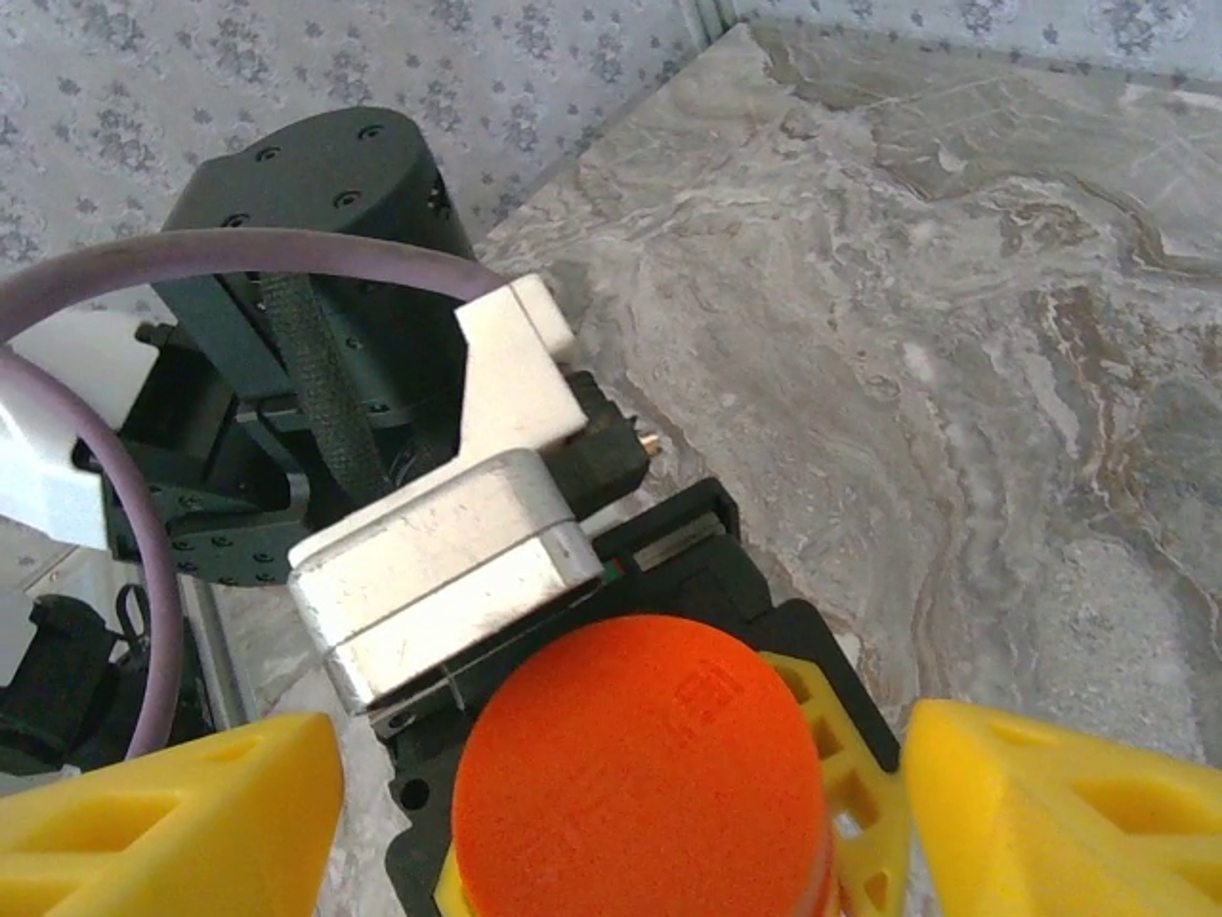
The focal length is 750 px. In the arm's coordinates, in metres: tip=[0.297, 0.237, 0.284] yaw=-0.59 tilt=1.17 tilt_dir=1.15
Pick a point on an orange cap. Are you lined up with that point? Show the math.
Orange cap: at (638, 772)
Going straight down, the gripper lands at: (631, 749)
Error right in the picture ~ 0.001 m
Error up in the picture ~ -0.003 m
Picture right, in the arm's axes = (cos(yaw), sin(yaw)) = (cos(-0.59), sin(-0.59)) = (0.831, -0.556)
Picture up, in the arm's axes = (-sin(yaw), cos(yaw)) = (0.556, 0.831)
Move = error right * picture right + error up * picture up = 0.001 * (0.831, -0.556) + (-0.003) * (0.556, 0.831) = (-0.001, -0.003) m
Target = tip + move = (0.297, 0.237) + (-0.001, -0.003) = (0.296, 0.234) m
Length of the move = sqrt((-0.001)**2 + (-0.003)**2) = 0.003 m
Lined up (within 0.02 m)? 0.003 < 0.02, so yes
